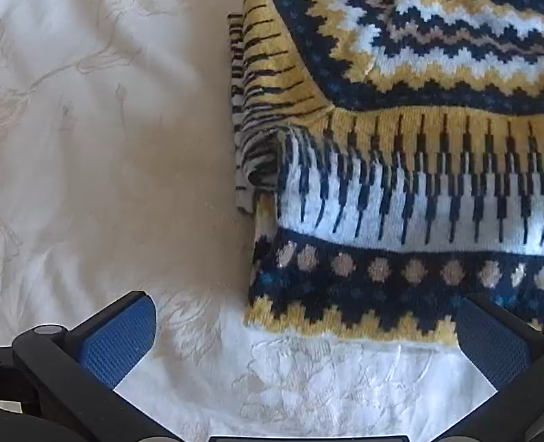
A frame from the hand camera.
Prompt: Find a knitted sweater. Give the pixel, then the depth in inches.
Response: (423, 144), 10.3 inches

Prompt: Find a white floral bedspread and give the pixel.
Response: (40, 34)

